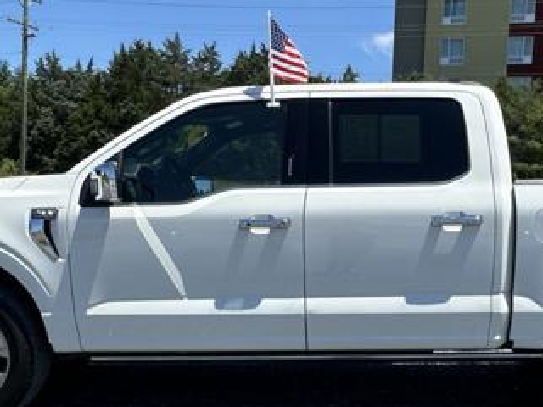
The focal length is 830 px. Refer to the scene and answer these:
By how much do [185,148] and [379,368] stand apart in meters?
2.47

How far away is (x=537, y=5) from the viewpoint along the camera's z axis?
60.5 metres

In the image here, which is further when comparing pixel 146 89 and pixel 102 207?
pixel 146 89

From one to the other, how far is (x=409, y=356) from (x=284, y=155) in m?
1.38

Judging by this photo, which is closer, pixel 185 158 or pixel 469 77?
pixel 185 158

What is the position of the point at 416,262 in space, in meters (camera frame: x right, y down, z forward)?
(0.81, 0.33, 4.59)

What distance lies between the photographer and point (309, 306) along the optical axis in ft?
15.3

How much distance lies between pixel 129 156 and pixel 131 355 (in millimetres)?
1142

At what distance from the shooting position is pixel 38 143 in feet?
229

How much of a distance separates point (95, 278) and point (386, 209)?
1685 mm

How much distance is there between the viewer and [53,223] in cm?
484

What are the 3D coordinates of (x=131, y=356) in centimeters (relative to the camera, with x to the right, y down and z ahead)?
(-80, 89, 484)

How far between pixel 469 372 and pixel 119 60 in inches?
2778

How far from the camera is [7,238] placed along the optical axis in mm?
4875

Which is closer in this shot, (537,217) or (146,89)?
(537,217)

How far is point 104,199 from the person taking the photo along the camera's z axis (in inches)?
185

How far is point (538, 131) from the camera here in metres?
43.1

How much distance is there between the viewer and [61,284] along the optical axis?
4.82 metres

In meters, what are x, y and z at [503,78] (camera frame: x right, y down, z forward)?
(16.38, -8.83, 58.34)

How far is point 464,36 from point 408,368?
2335 inches

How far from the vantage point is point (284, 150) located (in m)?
4.85
